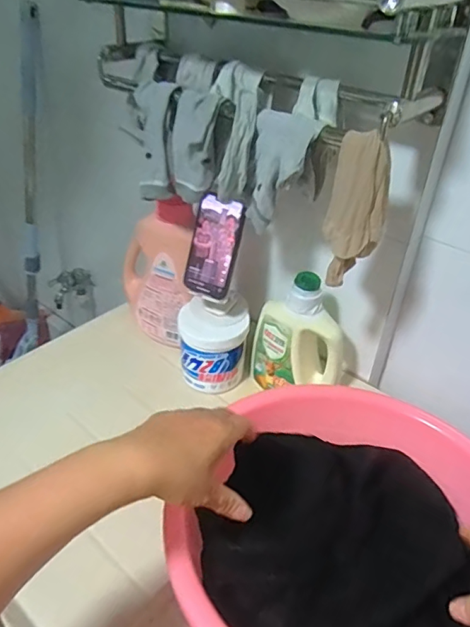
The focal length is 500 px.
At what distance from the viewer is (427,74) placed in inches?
21.58

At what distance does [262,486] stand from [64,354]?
0.468 meters

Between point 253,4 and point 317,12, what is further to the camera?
point 253,4

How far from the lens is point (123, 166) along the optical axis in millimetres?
1262

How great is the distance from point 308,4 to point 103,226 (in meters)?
0.942

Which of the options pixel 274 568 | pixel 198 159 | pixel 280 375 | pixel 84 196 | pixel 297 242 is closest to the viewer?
pixel 274 568

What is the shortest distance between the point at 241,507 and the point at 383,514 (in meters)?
0.230

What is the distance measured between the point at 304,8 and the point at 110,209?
909mm

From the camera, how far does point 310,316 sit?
0.696 meters

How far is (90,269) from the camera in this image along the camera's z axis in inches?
53.16

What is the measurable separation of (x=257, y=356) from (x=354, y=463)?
241 millimetres

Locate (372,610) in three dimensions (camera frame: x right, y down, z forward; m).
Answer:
(0.129, 0.278, 0.464)

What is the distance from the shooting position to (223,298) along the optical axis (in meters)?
0.748

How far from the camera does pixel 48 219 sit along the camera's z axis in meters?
1.270

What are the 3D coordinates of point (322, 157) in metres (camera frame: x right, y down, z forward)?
(0.099, -0.178, 0.567)

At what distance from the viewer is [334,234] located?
1.811 ft

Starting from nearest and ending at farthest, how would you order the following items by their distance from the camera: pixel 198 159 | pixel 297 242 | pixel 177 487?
pixel 177 487
pixel 198 159
pixel 297 242

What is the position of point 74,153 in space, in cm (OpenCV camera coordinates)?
(-38.8, -38.7, 120.7)

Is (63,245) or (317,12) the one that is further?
(63,245)

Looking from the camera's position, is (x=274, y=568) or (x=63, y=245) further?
(x=63, y=245)

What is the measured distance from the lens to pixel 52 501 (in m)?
0.321

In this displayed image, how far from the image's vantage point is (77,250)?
1.333m

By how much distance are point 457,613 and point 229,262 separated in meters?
0.500
